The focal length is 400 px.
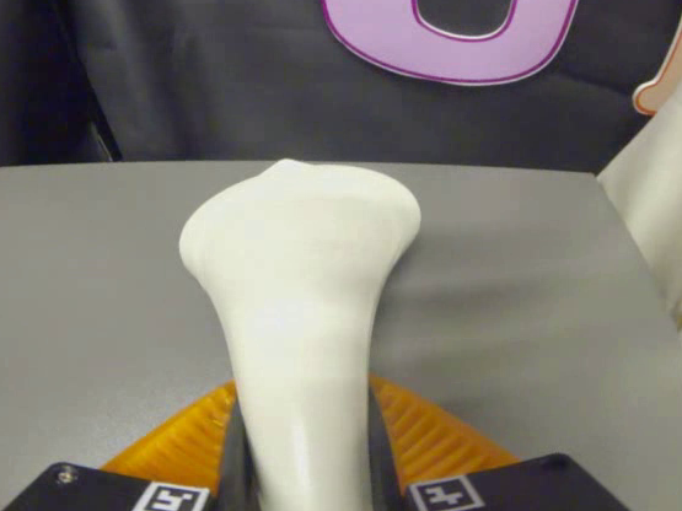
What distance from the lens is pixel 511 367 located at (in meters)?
0.192

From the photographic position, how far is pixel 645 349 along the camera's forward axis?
19.5cm

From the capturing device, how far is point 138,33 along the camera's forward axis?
0.352 m

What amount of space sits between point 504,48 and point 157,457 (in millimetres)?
526

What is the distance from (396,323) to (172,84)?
431 mm

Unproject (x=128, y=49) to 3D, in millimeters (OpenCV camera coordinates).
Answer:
(-248, -275, 366)

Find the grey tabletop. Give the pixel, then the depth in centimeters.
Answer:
(33, 308), 19.8 centimeters

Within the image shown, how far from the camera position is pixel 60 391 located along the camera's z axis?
0.548 feet

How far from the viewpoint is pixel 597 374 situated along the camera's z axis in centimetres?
18.7

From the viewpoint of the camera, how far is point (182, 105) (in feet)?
1.509

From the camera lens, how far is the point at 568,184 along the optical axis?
28.7 cm

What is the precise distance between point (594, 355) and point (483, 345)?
0.241 ft

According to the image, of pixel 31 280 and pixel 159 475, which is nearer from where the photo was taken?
pixel 159 475

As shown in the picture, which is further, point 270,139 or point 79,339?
point 270,139

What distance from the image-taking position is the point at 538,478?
0.223 ft

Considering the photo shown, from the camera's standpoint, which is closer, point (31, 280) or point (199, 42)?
point (31, 280)

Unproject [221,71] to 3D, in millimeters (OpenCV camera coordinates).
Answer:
(-146, -260, 434)

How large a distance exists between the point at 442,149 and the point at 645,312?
41.0 cm

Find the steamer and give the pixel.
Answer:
(304, 308)
